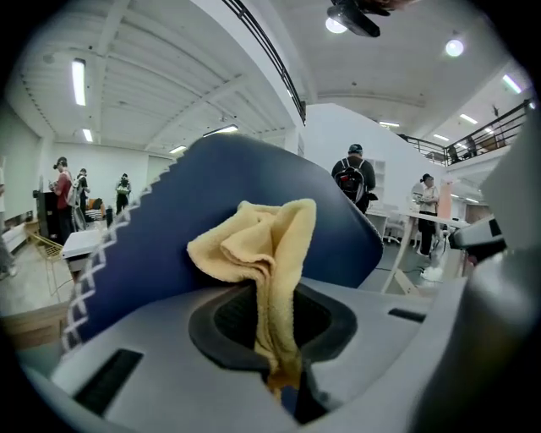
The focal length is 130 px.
The point at (380, 197) — depth? Roughly is fine. -> 8 feet
Is it the point at (210, 147) or the point at (372, 157) that's farther from the camera? -> The point at (372, 157)
Is the point at (374, 128) nearer than 3 feet to the camera or not? (Y/N) -> N
